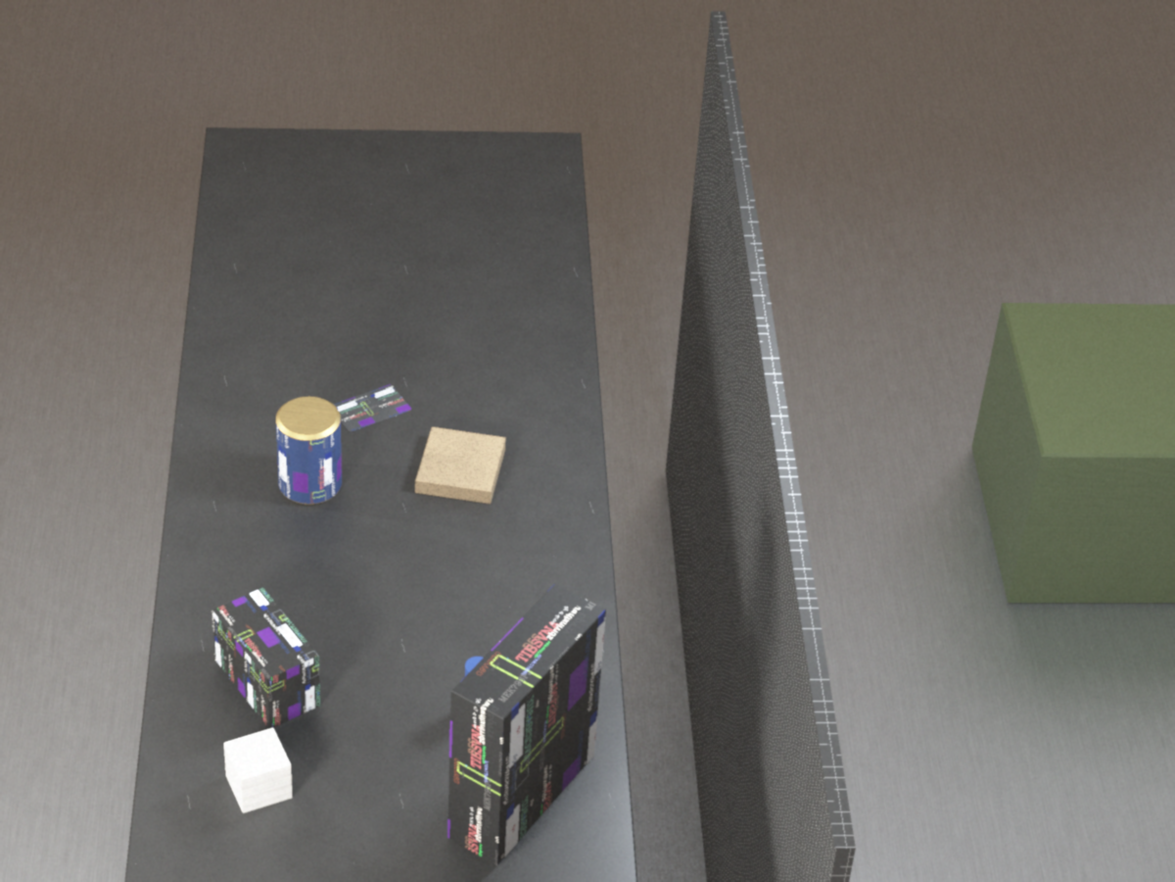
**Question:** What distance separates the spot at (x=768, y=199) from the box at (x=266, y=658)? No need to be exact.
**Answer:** 7 feet

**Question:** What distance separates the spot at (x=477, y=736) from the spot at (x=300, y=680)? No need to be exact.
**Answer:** 1 foot

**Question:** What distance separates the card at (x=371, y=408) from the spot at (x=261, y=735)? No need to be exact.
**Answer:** 2 feet

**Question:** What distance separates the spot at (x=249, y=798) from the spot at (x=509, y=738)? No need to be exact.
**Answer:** 1 foot

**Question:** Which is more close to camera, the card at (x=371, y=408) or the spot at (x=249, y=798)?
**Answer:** the spot at (x=249, y=798)

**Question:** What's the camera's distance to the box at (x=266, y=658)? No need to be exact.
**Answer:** 9 feet

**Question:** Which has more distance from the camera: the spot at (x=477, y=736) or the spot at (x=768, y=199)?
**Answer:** the spot at (x=768, y=199)

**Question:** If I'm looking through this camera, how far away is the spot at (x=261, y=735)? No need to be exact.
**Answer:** 9 feet

